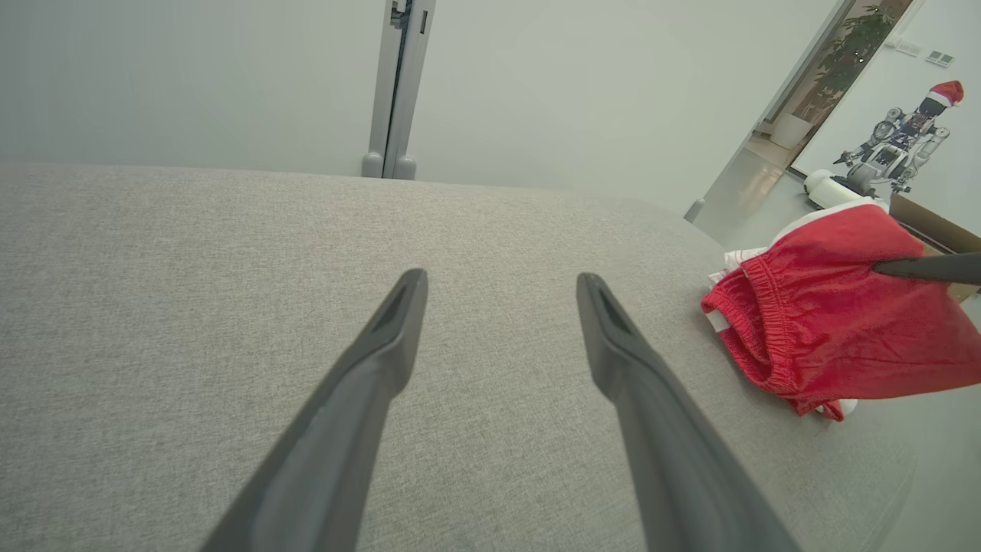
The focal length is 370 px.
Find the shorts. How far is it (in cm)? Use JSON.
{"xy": [828, 323], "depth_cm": 30.2}
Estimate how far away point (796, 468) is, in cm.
28.3
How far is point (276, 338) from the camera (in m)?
0.219
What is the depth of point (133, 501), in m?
0.145
